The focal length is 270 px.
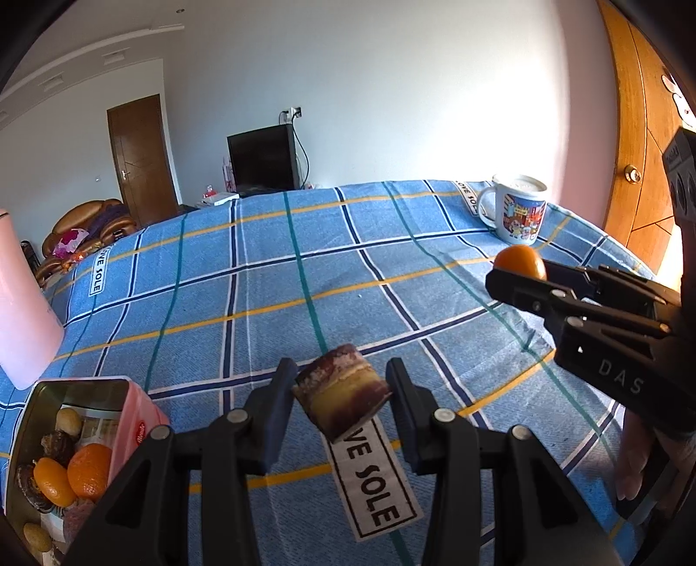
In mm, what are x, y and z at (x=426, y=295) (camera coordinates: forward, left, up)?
(247, -83, 2)

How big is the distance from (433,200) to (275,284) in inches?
10.82

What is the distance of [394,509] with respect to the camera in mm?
104

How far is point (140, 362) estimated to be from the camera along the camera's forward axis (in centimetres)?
18.8

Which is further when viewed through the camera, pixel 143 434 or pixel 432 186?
pixel 432 186

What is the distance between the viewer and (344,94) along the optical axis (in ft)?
3.607

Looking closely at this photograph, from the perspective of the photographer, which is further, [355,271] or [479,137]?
[479,137]

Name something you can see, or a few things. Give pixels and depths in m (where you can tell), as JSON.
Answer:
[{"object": "open tin", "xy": [83, 386]}, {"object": "cloth", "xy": [269, 279], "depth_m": 0.283}]

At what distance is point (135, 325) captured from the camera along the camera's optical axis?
0.762ft

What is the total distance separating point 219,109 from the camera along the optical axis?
1.818m

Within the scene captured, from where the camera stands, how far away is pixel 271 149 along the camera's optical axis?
1423mm

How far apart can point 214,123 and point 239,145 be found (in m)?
0.856

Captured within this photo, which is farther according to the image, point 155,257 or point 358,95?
point 358,95

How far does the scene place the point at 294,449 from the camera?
136 mm

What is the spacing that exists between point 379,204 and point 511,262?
0.268m

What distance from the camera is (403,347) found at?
199 mm

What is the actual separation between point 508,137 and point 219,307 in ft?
3.693

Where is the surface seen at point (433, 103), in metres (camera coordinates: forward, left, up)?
(0.868, -0.402, 0.834)
